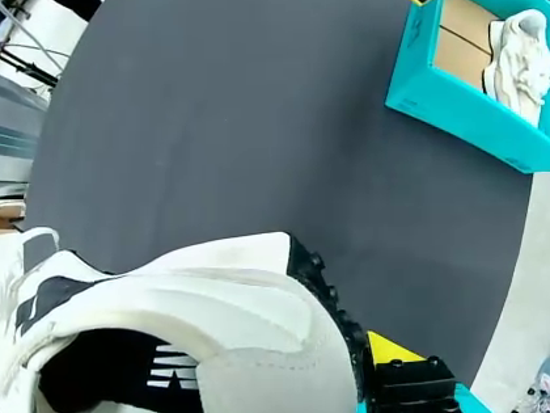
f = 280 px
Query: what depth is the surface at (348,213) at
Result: 37.0 cm
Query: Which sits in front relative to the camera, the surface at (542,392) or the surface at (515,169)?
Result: the surface at (515,169)
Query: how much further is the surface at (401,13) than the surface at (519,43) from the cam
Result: 10.6 cm
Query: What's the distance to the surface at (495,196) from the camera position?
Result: 35.3 cm
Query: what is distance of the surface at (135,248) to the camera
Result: 38.9 cm
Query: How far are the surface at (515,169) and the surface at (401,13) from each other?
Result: 35.4 cm
